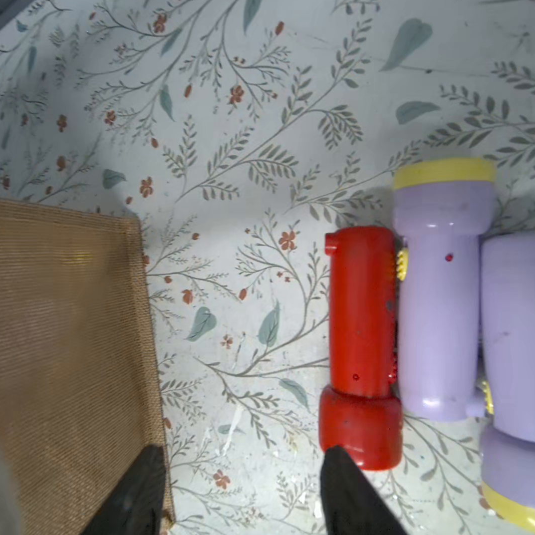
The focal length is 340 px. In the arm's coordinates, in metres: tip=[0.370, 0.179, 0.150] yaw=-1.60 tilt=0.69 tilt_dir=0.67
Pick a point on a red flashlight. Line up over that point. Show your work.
Red flashlight: pixel (359, 411)
Where the gripper would land: (339, 380)
Error right in the picture ~ 0.011 m
Error up in the picture ~ -0.013 m
Picture right, in the arm's axes = (cos(yaw), sin(yaw)) = (cos(-1.60), sin(-1.60)) = (-0.029, -1.000)
Picture up, in the arm's axes = (-sin(yaw), cos(yaw)) = (1.000, -0.029)
Move = error right * picture right + error up * picture up = 0.011 * (-0.029, -1.000) + (-0.013) * (1.000, -0.029) = (-0.013, -0.011) m
Goal = tip + move = (0.370, 0.179) + (-0.013, -0.011) = (0.357, 0.168) m
Distance to move = sqrt((-0.013)**2 + (-0.011)**2) = 0.017 m
Already lined up (within 0.02 m)? 0.017 < 0.02, so yes
